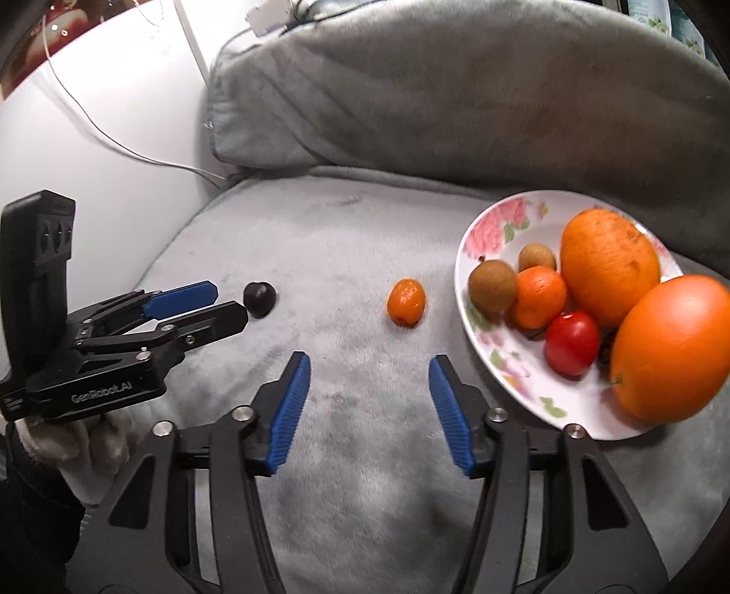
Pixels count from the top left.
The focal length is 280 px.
<question>Please tell me the depth of the spot at pixel (605, 260) as seen from the camera. Use inches. Answer in JSON.</question>
<answer>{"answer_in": 4.0}</answer>
<question>The spot at pixel (404, 421) closer than the spot at pixel (311, 344)? Answer in JSON.</question>
<answer>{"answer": true}</answer>
<question>Q: distance between the spot at pixel (213, 85) and the spot at pixel (605, 260)? Use inches. Answer in JSON.</question>
<answer>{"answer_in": 18.8}</answer>
<question>I'm wondering how far the spot at pixel (311, 344) is from the spot at pixel (312, 522). Use inches. Answer in JSON.</question>
<answer>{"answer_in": 4.4}</answer>
<question>How far is the spot at pixel (446, 129) beyond the spot at pixel (189, 420) as seen from the camera? Use inches. Answer in JSON.</question>
<answer>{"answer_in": 1.9}</answer>
<question>Report the point-to-point distance between the spot at pixel (404, 421) and the spot at pixel (189, 420). Use inches. Answer in JSON.</question>
<answer>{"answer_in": 5.9}</answer>
